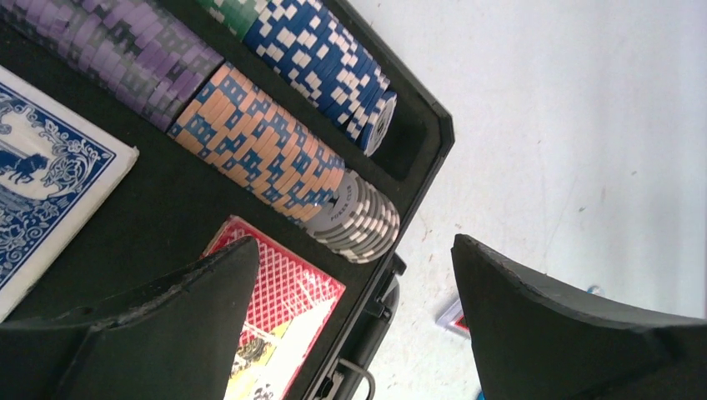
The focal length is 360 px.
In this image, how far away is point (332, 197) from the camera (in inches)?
6.72

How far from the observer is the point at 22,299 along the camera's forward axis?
0.120 m

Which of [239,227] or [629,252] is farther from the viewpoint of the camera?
[629,252]

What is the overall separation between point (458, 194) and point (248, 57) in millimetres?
198

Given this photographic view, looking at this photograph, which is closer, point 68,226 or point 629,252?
point 68,226

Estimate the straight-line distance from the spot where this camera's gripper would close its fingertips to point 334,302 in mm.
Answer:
41

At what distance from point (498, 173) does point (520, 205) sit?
0.142 ft

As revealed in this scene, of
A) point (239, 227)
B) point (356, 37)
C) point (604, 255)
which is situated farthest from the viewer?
point (604, 255)

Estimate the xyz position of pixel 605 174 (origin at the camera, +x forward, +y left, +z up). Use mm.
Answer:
(406, -286, 31)

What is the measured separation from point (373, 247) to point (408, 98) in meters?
0.087

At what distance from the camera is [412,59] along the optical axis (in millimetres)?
265

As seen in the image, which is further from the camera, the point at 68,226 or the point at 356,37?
the point at 356,37

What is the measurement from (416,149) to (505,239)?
0.542 feet

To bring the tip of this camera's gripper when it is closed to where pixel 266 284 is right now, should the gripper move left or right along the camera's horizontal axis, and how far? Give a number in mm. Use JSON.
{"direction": "left", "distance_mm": 38}

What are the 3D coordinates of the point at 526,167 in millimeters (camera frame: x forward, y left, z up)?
(336, -161, 32)

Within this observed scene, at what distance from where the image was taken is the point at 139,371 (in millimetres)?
72

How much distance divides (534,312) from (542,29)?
34.8cm

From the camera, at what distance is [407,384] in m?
0.275

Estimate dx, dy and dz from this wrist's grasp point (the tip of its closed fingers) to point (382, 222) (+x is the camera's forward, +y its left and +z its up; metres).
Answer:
(0.029, -0.015, 0.007)

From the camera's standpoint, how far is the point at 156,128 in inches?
5.51

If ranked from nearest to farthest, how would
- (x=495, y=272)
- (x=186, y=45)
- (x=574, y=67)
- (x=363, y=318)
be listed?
(x=495, y=272), (x=186, y=45), (x=363, y=318), (x=574, y=67)

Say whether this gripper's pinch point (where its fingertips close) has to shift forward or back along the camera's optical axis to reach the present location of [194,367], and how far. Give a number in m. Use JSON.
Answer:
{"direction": "back", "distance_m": 0.053}

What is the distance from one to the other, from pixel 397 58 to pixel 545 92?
0.222 meters

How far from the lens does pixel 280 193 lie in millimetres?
154

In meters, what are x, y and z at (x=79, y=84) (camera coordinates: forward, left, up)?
(0.127, 0.099, 0.042)

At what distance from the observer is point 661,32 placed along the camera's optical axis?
1.509 ft

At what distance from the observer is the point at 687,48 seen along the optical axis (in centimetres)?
49.9
